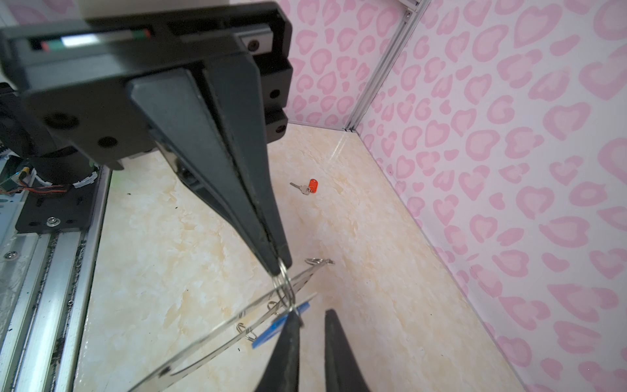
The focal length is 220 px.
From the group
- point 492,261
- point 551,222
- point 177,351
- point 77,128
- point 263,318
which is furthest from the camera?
point 492,261

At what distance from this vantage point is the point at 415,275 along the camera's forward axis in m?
0.527

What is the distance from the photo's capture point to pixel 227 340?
31.1cm

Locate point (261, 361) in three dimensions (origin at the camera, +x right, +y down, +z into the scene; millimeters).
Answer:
(-72, 219, 312)

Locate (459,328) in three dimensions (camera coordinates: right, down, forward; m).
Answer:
(0.324, 0.270, 0.480)

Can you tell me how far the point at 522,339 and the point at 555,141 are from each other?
400mm

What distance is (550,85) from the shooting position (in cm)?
43.9

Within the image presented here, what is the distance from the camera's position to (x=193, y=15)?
0.285 feet

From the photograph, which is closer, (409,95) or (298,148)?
(298,148)

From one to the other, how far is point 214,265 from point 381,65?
77.1cm

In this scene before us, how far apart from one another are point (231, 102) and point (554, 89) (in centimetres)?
64.4

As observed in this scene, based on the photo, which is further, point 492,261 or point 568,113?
point 492,261

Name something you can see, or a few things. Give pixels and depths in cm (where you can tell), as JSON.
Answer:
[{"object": "red-orange oval plastic tag", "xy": [312, 186], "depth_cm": 56.3}, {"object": "blue oval plastic tag", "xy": [279, 324]}]

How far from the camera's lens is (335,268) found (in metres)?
0.452

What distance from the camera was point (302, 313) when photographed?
1.219 feet

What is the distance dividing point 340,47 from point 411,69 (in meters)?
0.234

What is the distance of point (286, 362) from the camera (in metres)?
0.066

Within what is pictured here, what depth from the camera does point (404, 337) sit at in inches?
16.44
